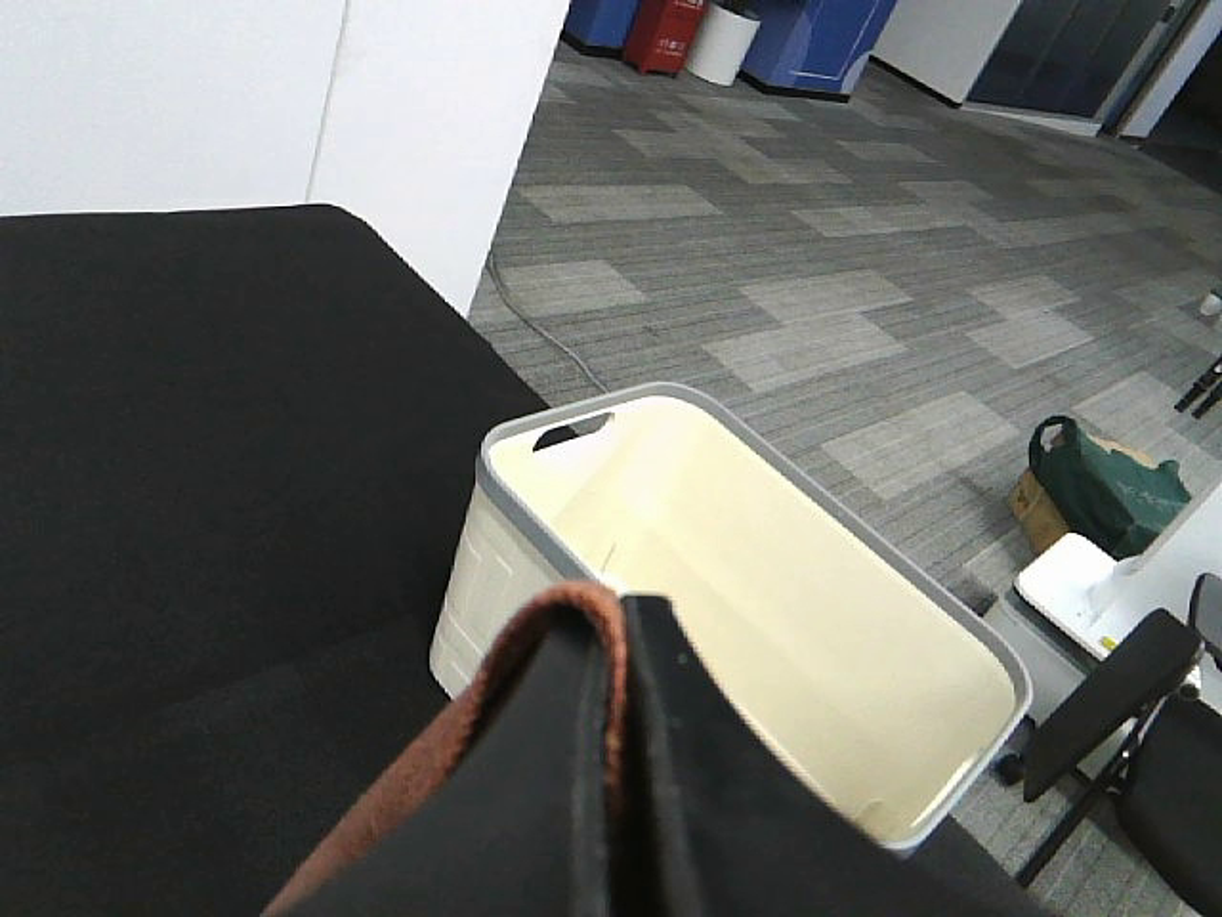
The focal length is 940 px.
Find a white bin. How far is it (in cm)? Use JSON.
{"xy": [871, 682], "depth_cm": 71.9}
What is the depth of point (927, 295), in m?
3.868
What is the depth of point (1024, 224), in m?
5.196
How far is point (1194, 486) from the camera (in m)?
3.244
